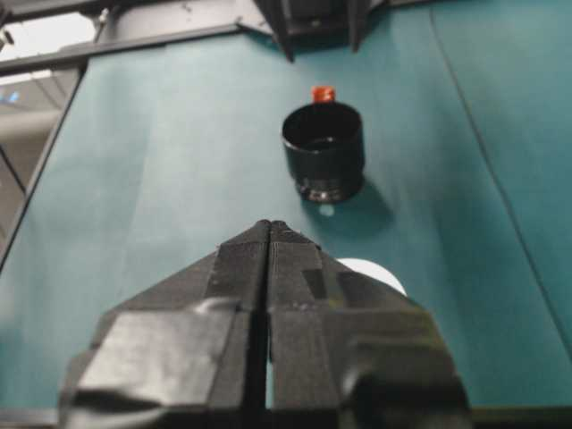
* **camera range to the point at <155, 73>:** 72.5 cm
* **depth of the point at <264, 30>:** 72.7 cm
* **the point at <315, 110> depth (from camera):** 50.9 cm
* **the point at <387, 80> range from camera:** 62.8 cm
